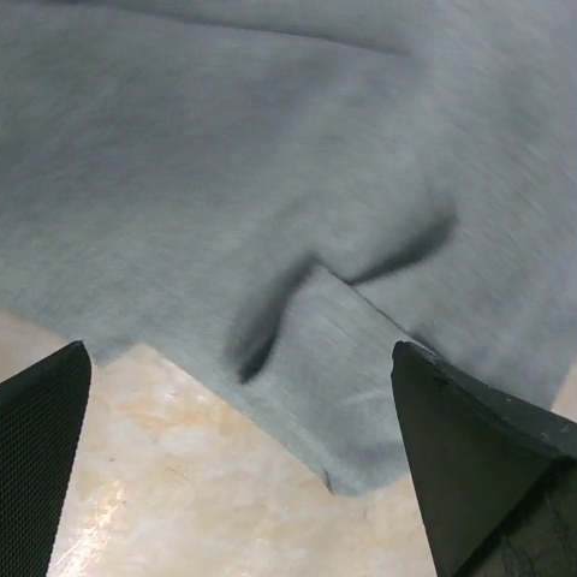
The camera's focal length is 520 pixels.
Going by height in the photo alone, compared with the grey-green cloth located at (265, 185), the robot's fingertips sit lower.
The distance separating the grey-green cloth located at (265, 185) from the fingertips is 9.7 centimetres.
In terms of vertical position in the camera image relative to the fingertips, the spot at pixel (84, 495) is further down.
